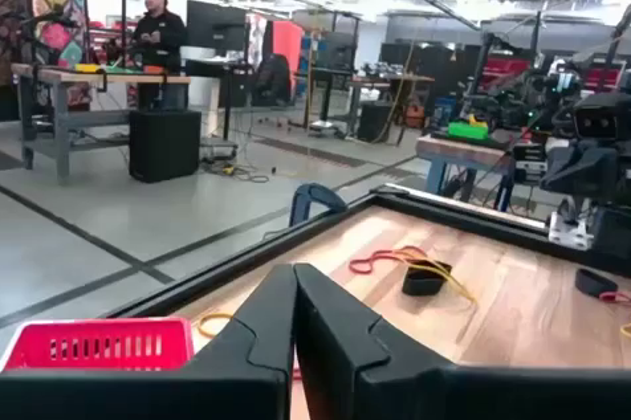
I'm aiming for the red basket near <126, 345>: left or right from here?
From what I can see, left.
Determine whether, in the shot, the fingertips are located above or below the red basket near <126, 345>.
The fingertips appear above the red basket near <126, 345> in the shot.
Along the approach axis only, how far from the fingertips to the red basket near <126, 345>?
Estimated 5.9 inches.
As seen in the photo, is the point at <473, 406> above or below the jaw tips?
The point at <473, 406> appears below the jaw tips in the photo.
